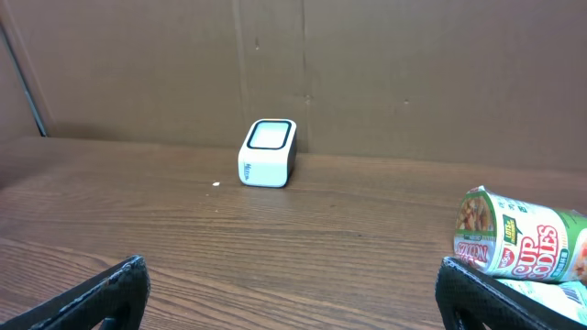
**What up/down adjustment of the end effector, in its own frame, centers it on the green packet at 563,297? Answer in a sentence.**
The gripper should go 14.1 cm down.

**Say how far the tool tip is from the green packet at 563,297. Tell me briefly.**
29.7 cm from the fingertips.

